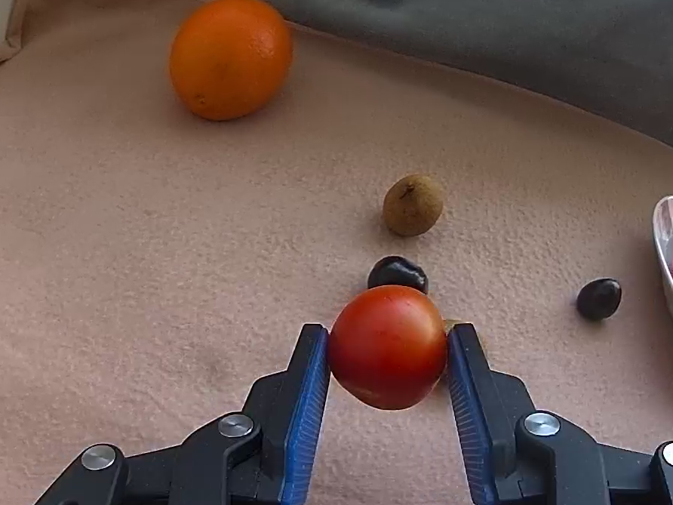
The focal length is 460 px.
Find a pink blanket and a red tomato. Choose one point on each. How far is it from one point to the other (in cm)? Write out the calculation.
Pink blanket: at (58, 283), depth ≈ 14.1 cm
Red tomato: at (387, 346), depth ≈ 10.7 cm
Difference across the image ≈ 12.4 cm
Depth difference = 14.1 - 10.7 = 3.4 cm
Total distance = sqrt(difference across the image^2 + depth difference^2) = sqrt(12.4^2 + 3.4^2) = 12.9 cm
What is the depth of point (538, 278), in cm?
23.1
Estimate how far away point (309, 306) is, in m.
0.179
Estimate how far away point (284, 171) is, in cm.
22.2
